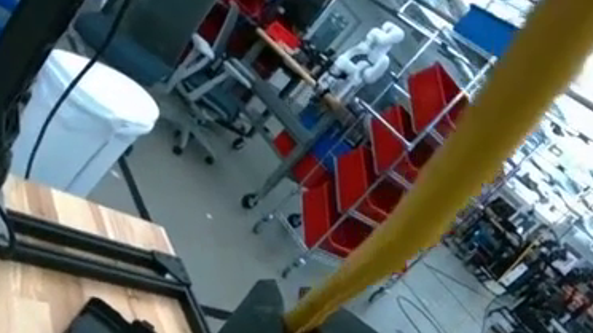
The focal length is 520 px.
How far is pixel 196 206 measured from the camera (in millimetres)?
3082

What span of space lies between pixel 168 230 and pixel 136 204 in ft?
0.684

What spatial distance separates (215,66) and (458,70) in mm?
1565

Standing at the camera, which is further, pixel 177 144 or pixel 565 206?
pixel 565 206

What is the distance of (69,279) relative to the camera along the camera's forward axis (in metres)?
0.618

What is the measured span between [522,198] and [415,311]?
1478mm

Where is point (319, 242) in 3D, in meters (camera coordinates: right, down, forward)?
(0.134, 0.478, 3.198)

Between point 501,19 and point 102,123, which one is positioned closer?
point 102,123

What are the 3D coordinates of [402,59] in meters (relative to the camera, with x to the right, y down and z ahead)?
(0.668, -0.679, 3.507)

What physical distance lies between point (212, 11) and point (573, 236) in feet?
11.600

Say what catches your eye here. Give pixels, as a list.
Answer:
- cord [329, 297]
- strand [477, 152]

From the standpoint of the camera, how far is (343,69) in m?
3.516

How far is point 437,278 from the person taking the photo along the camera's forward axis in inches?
212.59

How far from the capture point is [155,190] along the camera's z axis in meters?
2.848

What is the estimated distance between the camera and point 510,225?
4.962 meters

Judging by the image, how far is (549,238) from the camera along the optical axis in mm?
4741

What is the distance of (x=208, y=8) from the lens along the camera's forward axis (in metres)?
2.866
